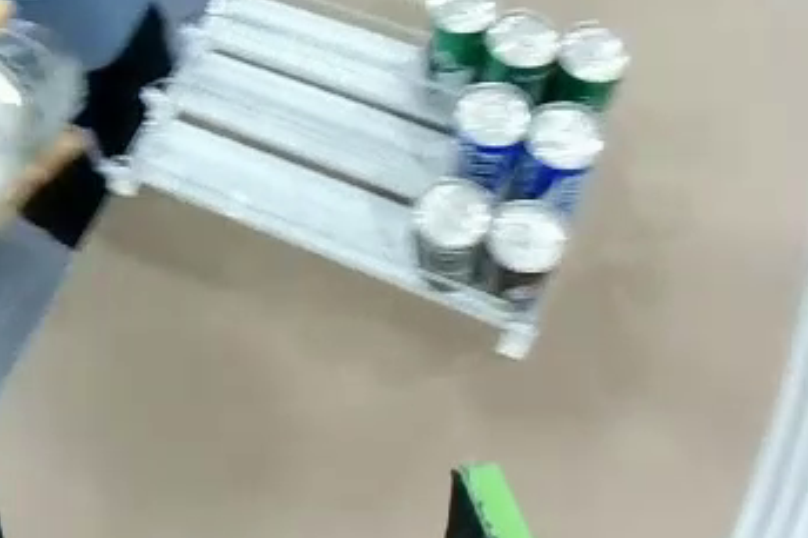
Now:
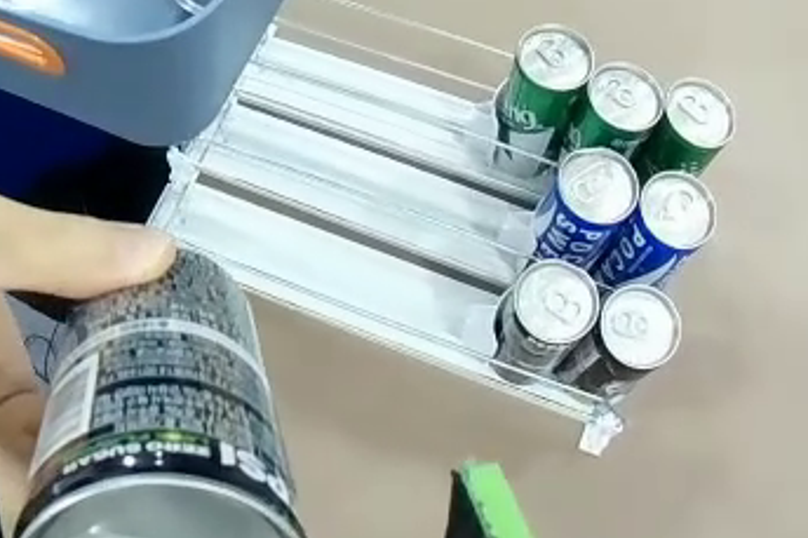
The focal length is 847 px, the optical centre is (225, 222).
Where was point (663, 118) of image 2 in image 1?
[558, 56]
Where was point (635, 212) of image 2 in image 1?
[525, 137]
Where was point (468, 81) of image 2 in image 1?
[408, 27]
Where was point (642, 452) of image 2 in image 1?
[555, 357]
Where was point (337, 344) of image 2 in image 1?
[285, 255]
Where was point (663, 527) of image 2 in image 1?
[575, 426]
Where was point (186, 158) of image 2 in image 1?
[166, 98]
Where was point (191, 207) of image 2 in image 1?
[166, 140]
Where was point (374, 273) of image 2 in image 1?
[319, 195]
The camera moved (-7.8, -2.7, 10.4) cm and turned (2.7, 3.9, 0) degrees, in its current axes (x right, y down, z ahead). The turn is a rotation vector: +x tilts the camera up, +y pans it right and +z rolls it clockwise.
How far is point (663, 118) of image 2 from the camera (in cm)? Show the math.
Same point in image 1: (558, 56)
Lens distortion: too large to triangulate
Estimated depth ≈ 49.3 cm
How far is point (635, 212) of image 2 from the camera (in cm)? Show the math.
Same point in image 1: (525, 137)
Lens distortion: too large to triangulate
Estimated depth ≈ 47.3 cm
